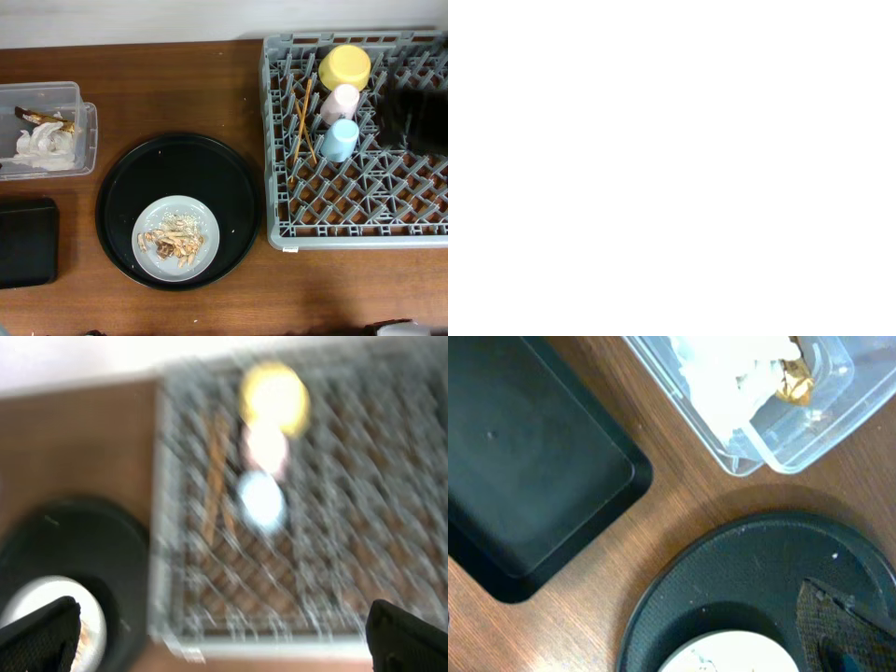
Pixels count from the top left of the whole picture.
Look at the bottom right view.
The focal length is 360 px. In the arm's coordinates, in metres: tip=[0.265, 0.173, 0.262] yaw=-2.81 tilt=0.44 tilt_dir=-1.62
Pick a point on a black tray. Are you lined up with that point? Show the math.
Black tray: pixel (490, 438)
Where the gripper would land: (576, 491)
Error right in the image ~ -0.083 m
Error up in the image ~ 0.051 m
Image right, in the arm's axes = (cos(yaw), sin(yaw)) = (cos(-2.81), sin(-2.81)) = (-0.946, -0.326)
Image up, in the arm's axes = (-sin(yaw), cos(yaw)) = (0.326, -0.946)
Move = error right * image right + error up * image up = -0.083 * (-0.946, -0.326) + 0.051 * (0.326, -0.946) = (0.095, -0.021) m
New position = tip + move = (0.265, 0.173) + (0.095, -0.021) = (0.360, 0.152) m
Distance to move = sqrt(0.095**2 + (-0.021)**2) = 0.097 m
Lined up (within 0.02 m)? 0.097 >= 0.02, so no
